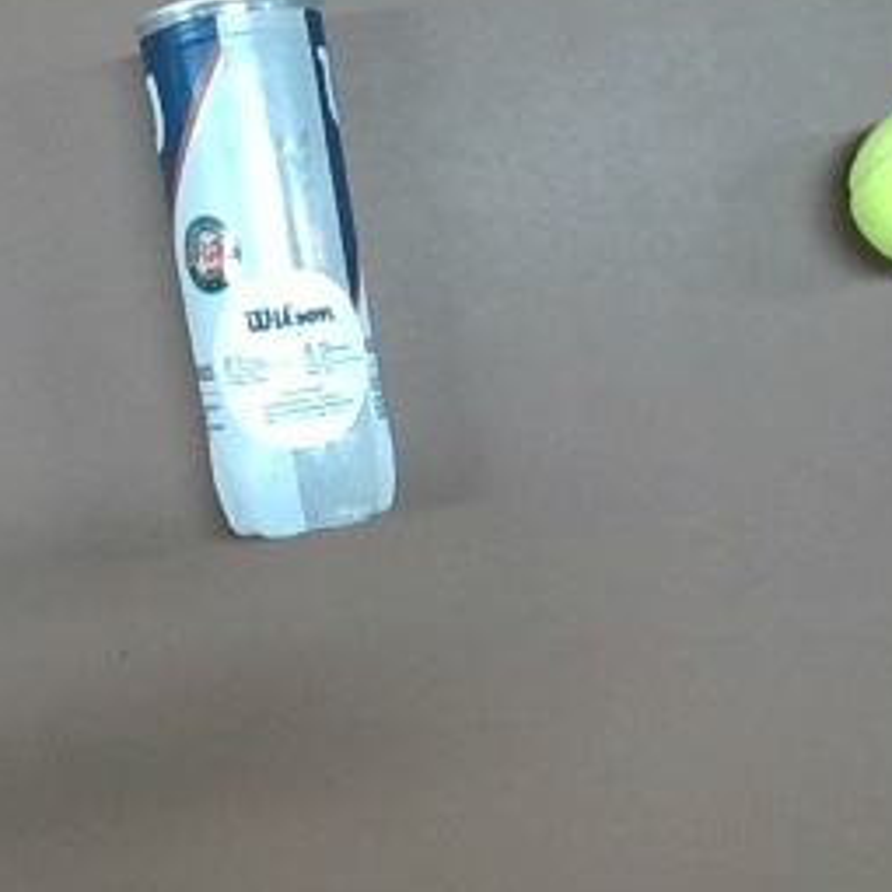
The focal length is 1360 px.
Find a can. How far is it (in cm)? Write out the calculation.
Location: (267, 250)
Opposite edges: (180, 276), (359, 247)
Apparent span = √((359 − 180)² + (276 − 247)²) = 181 px
True span ≈ 7.2 cm
Depth = focal length × true span ÷ apparent span = 1360 × 7.2 ÷ 181 = 54.1 cm
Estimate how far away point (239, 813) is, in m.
0.632
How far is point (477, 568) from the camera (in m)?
0.611
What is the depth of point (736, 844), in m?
0.626
